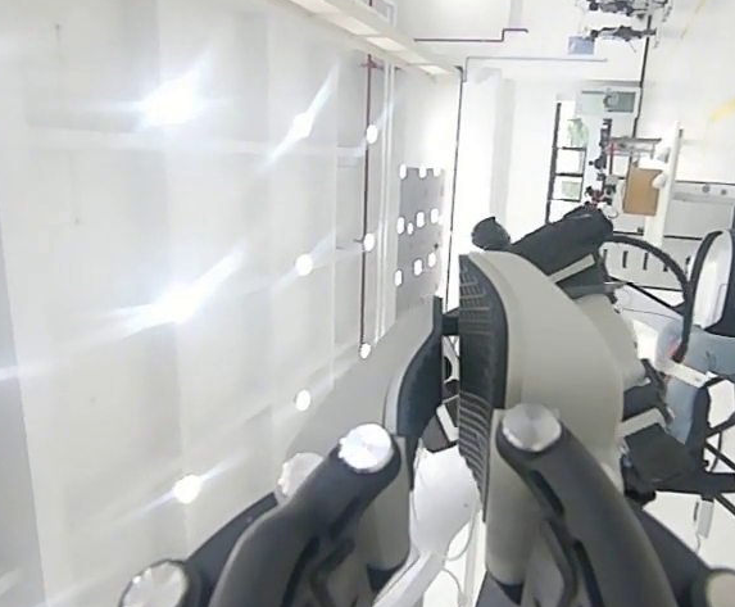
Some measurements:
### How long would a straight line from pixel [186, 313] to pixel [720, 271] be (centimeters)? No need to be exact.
Estimated: 446cm.

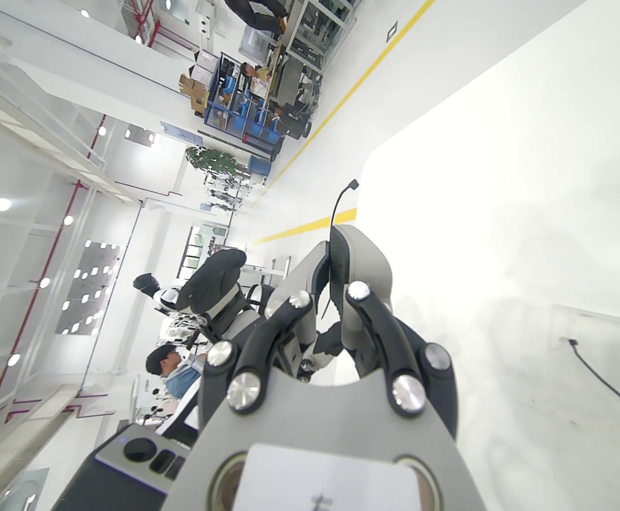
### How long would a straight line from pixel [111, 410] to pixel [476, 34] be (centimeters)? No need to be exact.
Estimated: 799cm.

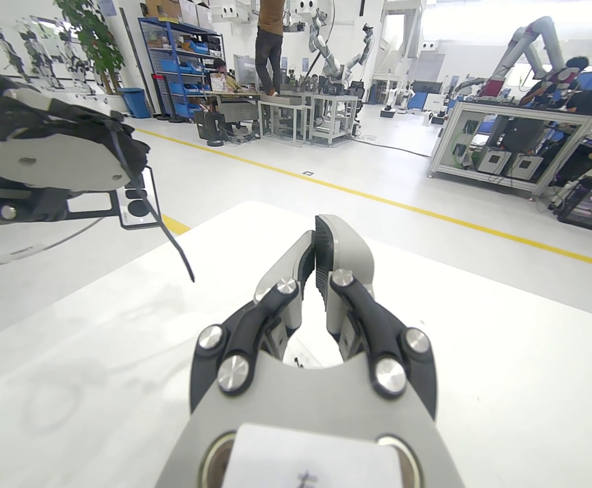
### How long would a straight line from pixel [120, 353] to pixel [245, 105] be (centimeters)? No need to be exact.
Estimated: 423cm.

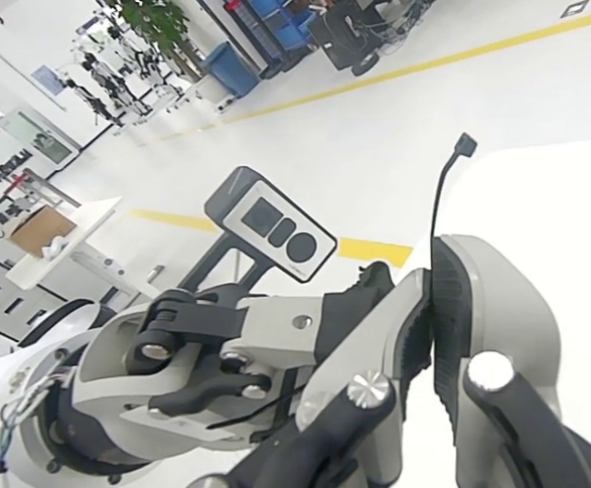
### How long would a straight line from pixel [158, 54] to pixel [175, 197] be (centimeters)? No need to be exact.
Estimated: 261cm.

